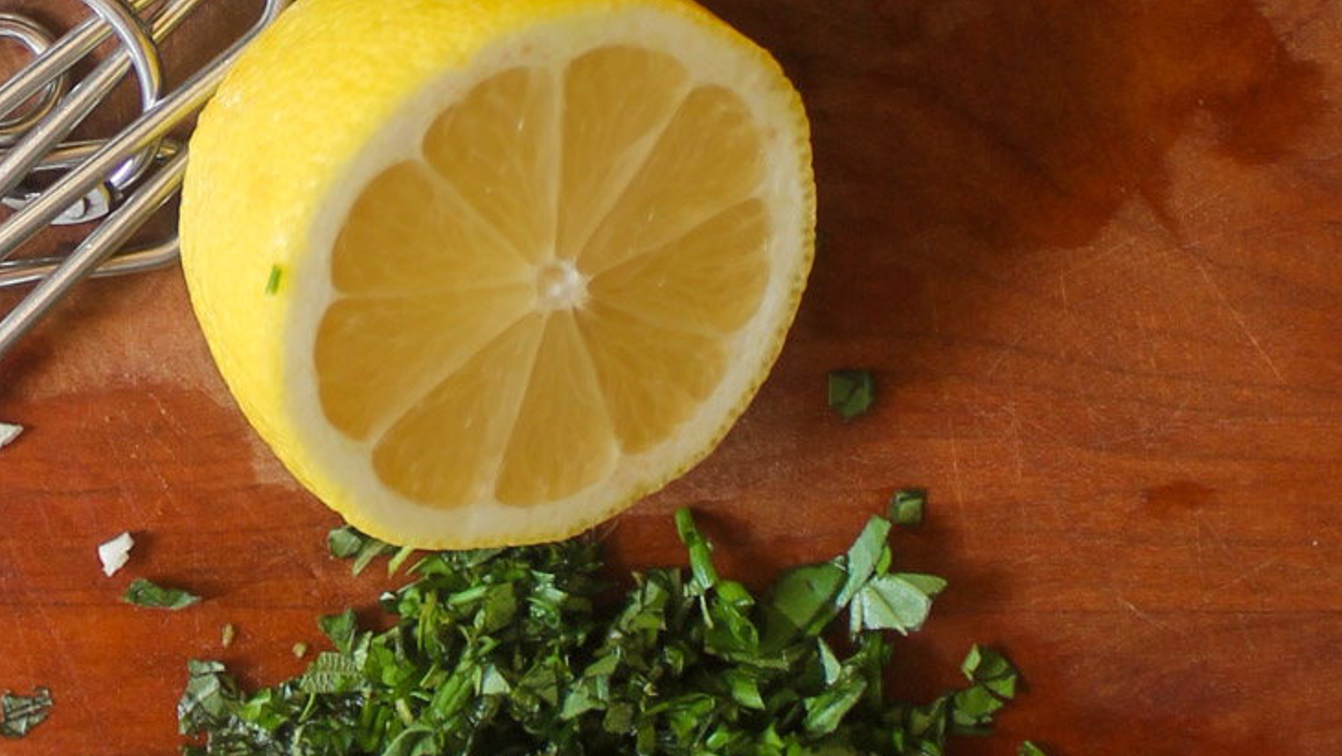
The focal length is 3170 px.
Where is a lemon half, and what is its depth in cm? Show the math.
Position in the image: (495, 240)
Opposite edges: (204, 332), (806, 133)
Span in the image = sqrt((806 - 204)**2 + (332 - 133)**2) = 634 px
Real span ~ 6.7 cm
Distance from the camera = focal length * real span / span in the image = 3170 * 6.7 / 634 = 33.5 cm
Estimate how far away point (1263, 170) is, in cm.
37.2
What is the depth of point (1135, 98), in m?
0.373
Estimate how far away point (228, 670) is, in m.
0.374
